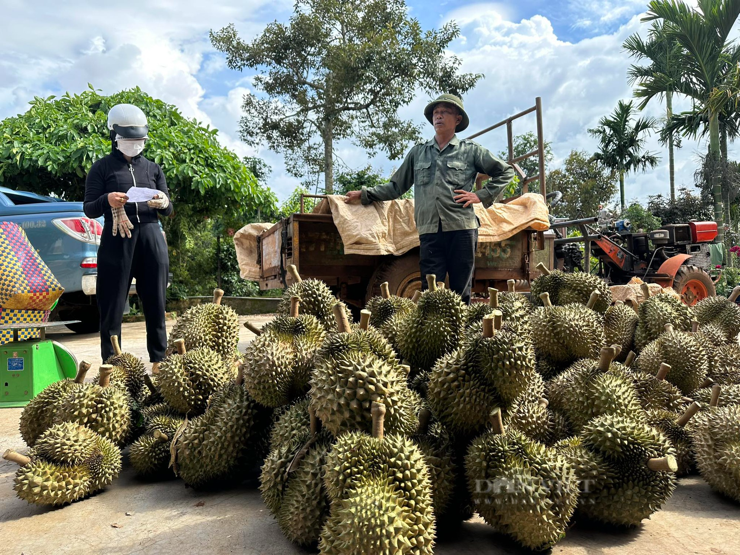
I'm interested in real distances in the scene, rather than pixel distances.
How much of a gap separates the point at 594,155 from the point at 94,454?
3279 cm

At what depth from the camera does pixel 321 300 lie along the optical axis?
105 inches

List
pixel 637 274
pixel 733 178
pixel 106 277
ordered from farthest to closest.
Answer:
pixel 733 178 > pixel 637 274 > pixel 106 277

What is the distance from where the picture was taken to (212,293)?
15844 millimetres

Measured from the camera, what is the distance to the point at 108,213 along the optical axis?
167 inches

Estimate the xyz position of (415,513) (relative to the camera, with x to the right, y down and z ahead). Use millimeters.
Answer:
(133, 693, 1528)

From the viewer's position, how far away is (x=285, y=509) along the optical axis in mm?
1810

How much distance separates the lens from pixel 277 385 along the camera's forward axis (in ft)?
7.01

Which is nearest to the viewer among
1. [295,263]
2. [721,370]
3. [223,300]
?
[721,370]

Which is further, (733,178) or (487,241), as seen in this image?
(733,178)

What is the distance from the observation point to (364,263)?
644cm

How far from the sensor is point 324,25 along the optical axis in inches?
781

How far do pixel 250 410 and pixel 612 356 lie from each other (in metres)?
1.61

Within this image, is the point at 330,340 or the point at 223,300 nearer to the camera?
the point at 330,340

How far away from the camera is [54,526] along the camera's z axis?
210cm

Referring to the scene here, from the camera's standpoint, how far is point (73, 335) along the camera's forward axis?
10039mm

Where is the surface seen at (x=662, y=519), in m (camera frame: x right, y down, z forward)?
(1.15, 0.96, 2.06)

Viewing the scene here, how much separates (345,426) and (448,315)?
0.80m

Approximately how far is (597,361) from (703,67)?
75.8 ft

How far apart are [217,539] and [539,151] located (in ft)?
24.1

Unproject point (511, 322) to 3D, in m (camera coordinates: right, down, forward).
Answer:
(0.59, 0.19, 2.18)

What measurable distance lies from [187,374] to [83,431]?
1.63 feet

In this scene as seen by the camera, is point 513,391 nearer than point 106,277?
Yes
